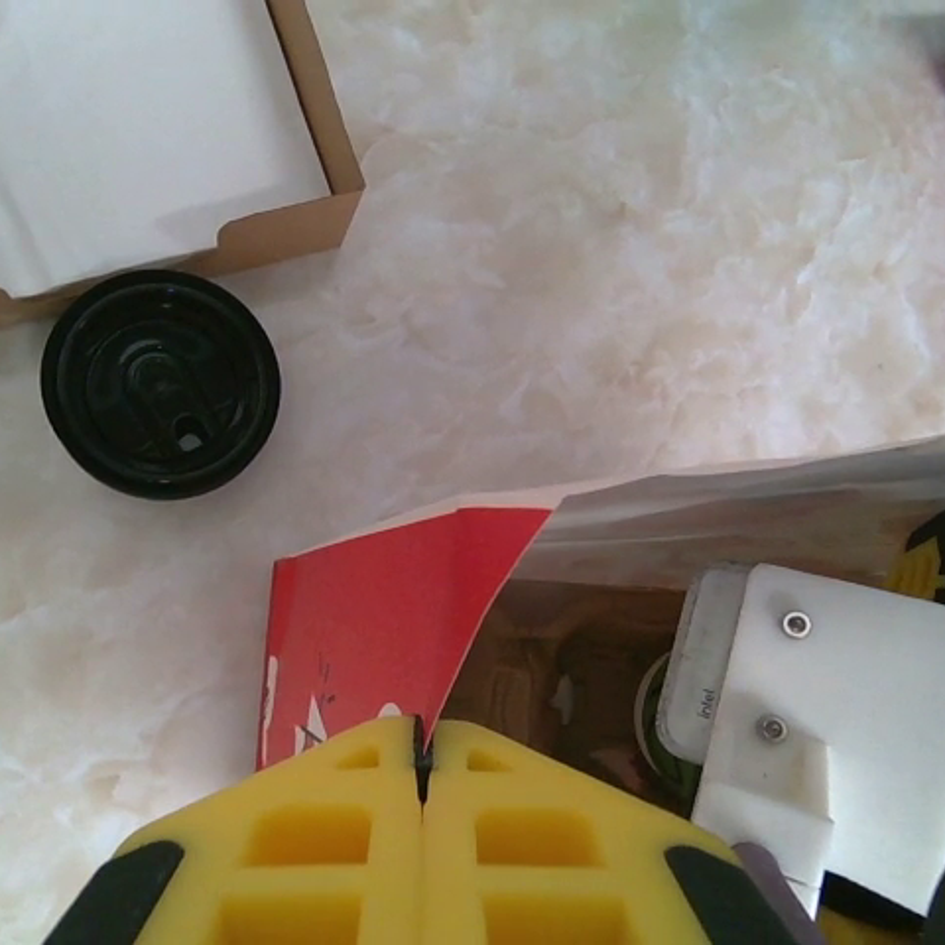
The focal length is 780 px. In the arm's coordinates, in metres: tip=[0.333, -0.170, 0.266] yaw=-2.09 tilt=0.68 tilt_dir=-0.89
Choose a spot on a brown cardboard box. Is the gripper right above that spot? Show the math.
Brown cardboard box: pixel (156, 260)
Spot straight below the gripper: (259, 654)
Gap right in the picture ≈ -0.051 m
Gap up in the picture ≈ 0.161 m
Picture right, in the arm's axes = (cos(yaw), sin(yaw)) = (cos(-2.09), sin(-2.09)) = (-0.496, -0.868)
Picture up, in the arm's axes = (-sin(yaw), cos(yaw)) = (0.868, -0.496)
Move = gap right * picture right + gap up * picture up = -0.051 * (-0.496, -0.868) + 0.161 * (0.868, -0.496) = (0.165, -0.036) m
New position = tip + move = (0.333, -0.170) + (0.165, -0.036) = (0.498, -0.206) m
Length of the move = sqrt(0.165^2 + (-0.036)^2) = 0.169 m
Lined up (within 0.02 m)? 0.169 >= 0.02, so no
